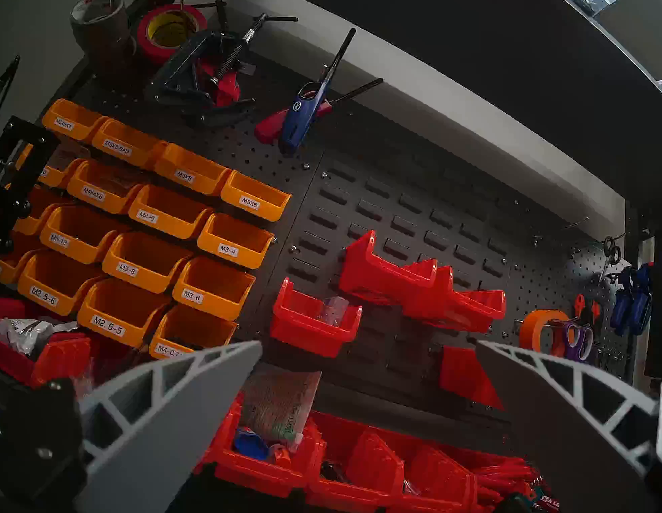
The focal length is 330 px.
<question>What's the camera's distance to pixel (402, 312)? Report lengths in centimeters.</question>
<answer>Maybe 58.2 centimeters.</answer>
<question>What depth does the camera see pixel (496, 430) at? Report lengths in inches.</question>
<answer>Approximately 23.0 inches.</answer>
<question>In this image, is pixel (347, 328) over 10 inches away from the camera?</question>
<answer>yep</answer>
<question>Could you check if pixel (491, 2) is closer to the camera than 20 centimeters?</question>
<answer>nope</answer>
